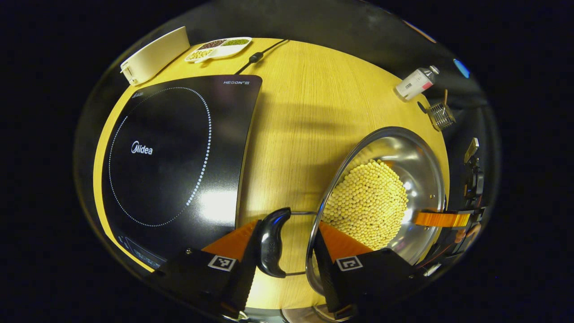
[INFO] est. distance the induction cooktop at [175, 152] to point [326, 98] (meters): 0.24
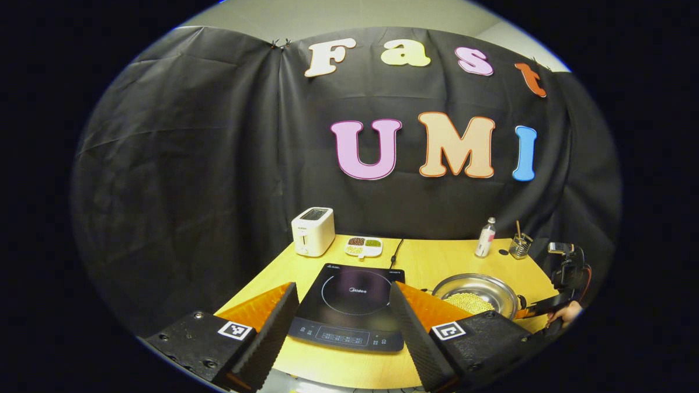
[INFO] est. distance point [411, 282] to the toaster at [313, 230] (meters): 0.40
